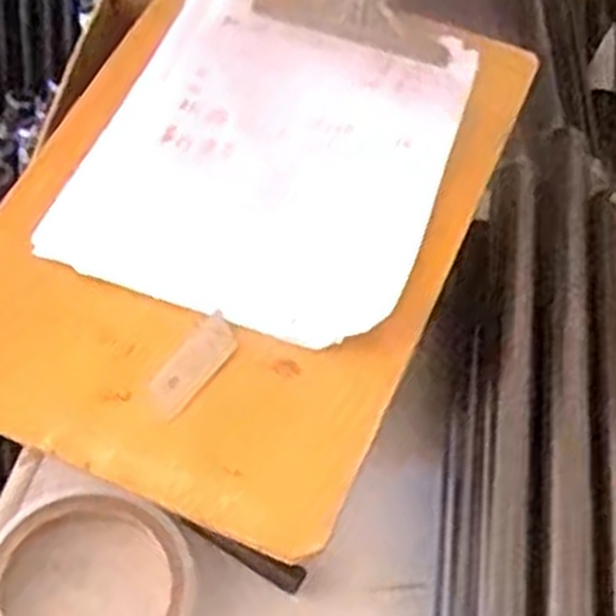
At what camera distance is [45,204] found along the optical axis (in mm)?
445

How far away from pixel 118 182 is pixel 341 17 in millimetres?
148

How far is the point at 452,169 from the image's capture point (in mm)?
469

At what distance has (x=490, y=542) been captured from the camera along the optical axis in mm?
416

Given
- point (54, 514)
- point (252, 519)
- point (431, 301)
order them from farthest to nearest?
point (54, 514)
point (431, 301)
point (252, 519)

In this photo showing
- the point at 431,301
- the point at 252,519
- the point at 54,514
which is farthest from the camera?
the point at 54,514

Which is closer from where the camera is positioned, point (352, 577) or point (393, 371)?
point (393, 371)

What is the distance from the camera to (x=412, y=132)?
0.48 m

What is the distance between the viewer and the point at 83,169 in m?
0.46

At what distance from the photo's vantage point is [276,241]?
1.473 ft

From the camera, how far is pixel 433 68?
506 millimetres

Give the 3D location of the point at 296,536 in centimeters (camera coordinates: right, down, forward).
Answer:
(-0.4, 8.5, 38.0)

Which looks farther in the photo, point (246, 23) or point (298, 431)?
point (246, 23)

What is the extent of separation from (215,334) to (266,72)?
0.15m

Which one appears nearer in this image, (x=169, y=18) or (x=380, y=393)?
(x=380, y=393)

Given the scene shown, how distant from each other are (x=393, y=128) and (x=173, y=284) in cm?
12.8

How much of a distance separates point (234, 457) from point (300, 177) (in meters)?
0.14

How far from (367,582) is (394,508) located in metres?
0.04

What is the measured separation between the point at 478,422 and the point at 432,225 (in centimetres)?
9.0

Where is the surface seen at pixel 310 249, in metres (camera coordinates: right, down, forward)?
(0.001, -0.025, 0.445)

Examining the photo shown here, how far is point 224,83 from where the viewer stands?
491 millimetres

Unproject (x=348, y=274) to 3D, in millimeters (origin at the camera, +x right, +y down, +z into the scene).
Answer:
(17, -14, 436)

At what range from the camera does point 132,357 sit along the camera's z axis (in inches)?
16.40
